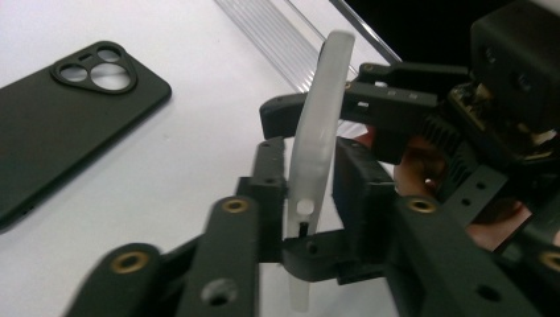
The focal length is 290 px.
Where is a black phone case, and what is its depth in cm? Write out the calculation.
Position in the image: (66, 116)
Edge pixels: (22, 79), (89, 162)
Span in pixels = sqrt((89 - 22)^2 + (162 - 79)^2) = 107 px
Real span ≈ 7.8 cm
Distance from the camera = focal length * real span / span in pixels = 290 * 7.8 / 107 = 21.1 cm
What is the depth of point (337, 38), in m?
0.108
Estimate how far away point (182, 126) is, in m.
0.256
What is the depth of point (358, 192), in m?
0.078
